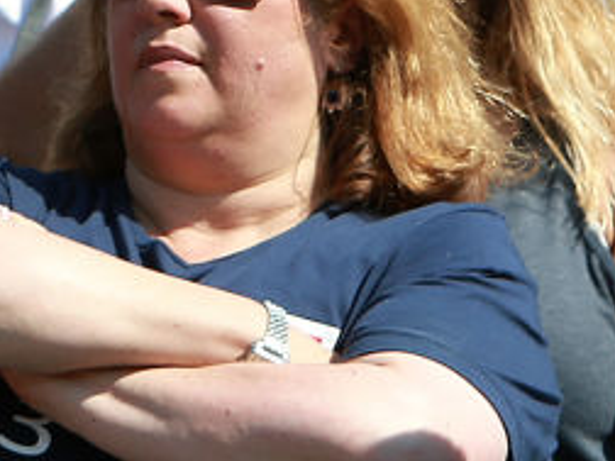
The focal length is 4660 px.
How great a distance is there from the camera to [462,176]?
5.74 metres

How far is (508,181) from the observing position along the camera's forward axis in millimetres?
6213

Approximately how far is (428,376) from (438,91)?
3.23 feet

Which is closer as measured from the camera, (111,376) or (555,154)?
(111,376)

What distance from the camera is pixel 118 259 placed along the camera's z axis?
16.6 feet

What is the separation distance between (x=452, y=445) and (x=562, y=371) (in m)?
1.27

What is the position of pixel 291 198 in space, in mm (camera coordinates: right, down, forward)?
(-19, -38, 5612)

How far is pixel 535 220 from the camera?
6167 mm

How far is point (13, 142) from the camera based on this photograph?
789 centimetres

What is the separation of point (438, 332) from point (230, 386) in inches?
11.8

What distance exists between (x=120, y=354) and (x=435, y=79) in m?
1.07

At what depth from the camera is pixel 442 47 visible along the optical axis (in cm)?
591

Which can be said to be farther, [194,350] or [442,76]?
[442,76]

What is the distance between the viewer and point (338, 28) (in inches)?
226

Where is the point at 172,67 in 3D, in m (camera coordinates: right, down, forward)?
(-0.16, -0.19, 5.47)

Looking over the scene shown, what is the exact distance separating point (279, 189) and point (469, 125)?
0.35 metres

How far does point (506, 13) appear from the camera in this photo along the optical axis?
21.7ft

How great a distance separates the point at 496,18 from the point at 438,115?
91 cm

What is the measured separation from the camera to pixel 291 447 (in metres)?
4.73

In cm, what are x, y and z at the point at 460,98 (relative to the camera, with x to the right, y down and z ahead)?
(19, -17, 587)
